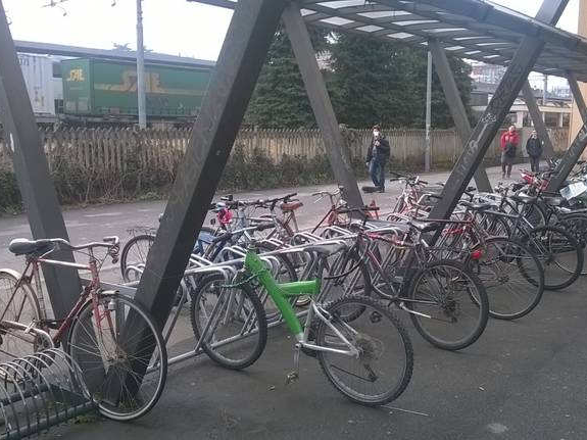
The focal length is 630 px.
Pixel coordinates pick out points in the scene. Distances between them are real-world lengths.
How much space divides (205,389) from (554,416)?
2.09m

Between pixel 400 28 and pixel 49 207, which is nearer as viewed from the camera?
pixel 49 207

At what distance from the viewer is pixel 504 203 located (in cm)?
698

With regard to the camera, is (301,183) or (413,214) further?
(301,183)

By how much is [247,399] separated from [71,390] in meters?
1.02

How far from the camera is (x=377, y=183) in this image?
52.1ft

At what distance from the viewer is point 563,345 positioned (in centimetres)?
478

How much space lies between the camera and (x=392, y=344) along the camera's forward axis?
11.5ft

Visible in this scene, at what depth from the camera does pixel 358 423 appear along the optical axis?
3488 millimetres

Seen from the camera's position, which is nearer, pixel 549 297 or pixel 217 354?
pixel 217 354

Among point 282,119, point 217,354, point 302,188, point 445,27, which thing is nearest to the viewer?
point 217,354

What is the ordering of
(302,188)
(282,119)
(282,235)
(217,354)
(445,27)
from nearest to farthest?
1. (217,354)
2. (282,235)
3. (445,27)
4. (302,188)
5. (282,119)

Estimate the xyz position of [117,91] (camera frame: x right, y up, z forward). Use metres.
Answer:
(-7.95, 5.83, 28.41)

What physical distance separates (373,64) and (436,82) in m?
5.47

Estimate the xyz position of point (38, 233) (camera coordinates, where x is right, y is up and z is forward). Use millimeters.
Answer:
(-1507, -78, 3708)

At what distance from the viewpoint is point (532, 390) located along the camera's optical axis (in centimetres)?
394

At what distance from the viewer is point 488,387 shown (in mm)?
3985

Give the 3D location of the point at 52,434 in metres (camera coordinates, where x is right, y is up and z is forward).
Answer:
(-1.30, -1.16, 3.39)

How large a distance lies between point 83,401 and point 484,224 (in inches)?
173

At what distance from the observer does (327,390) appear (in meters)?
3.93

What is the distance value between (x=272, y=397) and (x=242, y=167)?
42.3ft

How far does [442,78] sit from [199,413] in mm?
5754

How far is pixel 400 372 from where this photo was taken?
3.56 m
